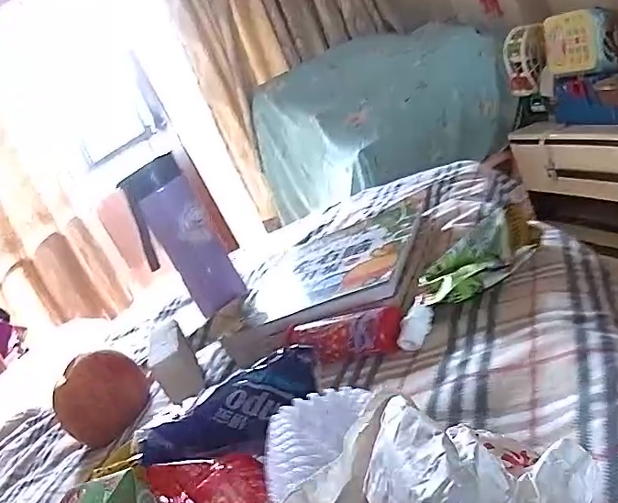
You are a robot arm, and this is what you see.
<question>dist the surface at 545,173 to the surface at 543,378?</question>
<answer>1.50 m</answer>
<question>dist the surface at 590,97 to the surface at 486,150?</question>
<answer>0.43 m</answer>
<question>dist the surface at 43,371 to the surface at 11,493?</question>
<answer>1.45 m</answer>
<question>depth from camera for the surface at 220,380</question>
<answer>0.45 m</answer>
